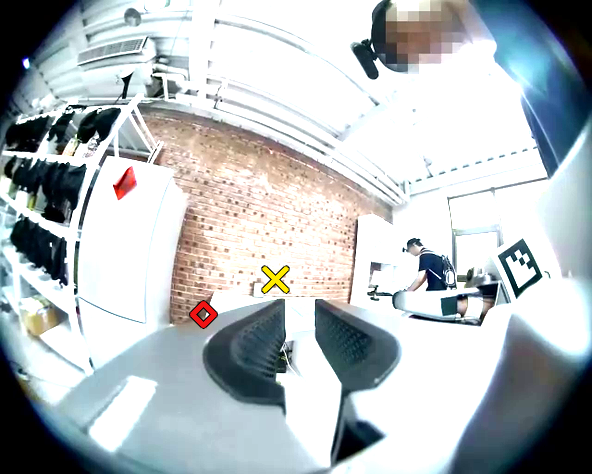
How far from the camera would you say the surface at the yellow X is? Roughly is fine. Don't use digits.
one hundred thirty-eight centimetres
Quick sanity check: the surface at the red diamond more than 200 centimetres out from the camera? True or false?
false
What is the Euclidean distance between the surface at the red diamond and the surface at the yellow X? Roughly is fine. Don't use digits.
seventy-seven centimetres
